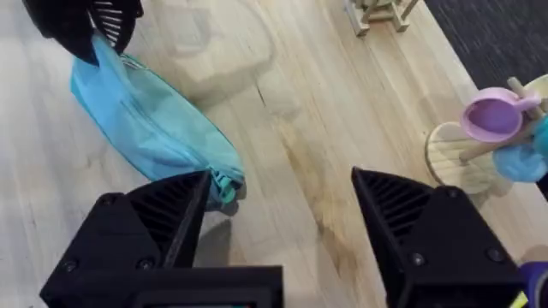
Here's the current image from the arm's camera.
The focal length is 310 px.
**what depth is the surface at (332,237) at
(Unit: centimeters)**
36.4 centimeters

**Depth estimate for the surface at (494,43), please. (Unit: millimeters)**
1722 millimeters

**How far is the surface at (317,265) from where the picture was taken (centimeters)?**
35.1 centimeters

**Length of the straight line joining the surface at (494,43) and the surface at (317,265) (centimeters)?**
192.8 centimeters

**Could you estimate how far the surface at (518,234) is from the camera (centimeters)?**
40.4 centimeters

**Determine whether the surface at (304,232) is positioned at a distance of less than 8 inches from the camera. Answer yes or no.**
no

